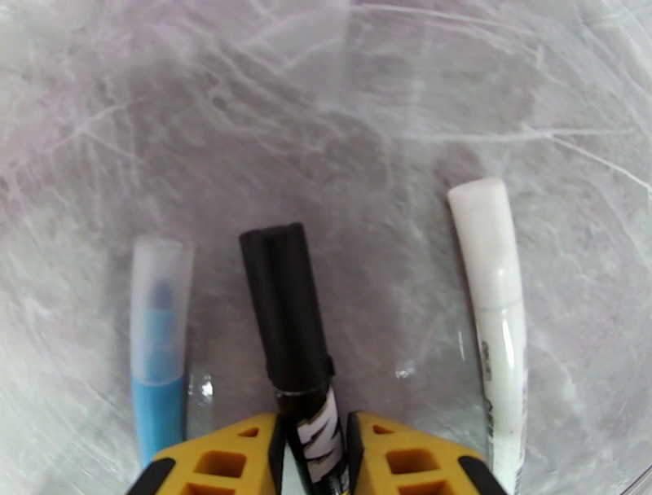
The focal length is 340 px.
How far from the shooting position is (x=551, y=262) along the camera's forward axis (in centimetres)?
9.1

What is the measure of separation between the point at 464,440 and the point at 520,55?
0.436 ft

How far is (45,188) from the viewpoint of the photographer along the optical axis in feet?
0.24

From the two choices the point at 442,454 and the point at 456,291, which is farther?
the point at 456,291

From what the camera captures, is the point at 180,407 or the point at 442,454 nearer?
the point at 442,454

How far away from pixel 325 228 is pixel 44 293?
0.09 m

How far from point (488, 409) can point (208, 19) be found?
0.463 feet

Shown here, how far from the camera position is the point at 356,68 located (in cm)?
7.6

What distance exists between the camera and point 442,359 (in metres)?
0.09

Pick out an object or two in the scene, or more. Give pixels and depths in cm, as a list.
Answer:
- black cap (285, 300): 7.0 cm
- blue pen (159, 358): 7.7 cm
- worktop (326, 122): 7.9 cm
- white pen (499, 326): 7.9 cm
- black-capped pen (319, 444): 7.9 cm

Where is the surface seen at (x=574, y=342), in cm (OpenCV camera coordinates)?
(9.9, 3.3, 9.9)

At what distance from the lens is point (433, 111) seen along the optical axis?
3.14 inches

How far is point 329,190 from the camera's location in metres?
0.08

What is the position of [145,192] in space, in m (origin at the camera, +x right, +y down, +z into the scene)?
(-0.044, -0.016, 0.078)

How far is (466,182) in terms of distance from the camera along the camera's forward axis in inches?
3.31

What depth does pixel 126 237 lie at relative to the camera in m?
0.08
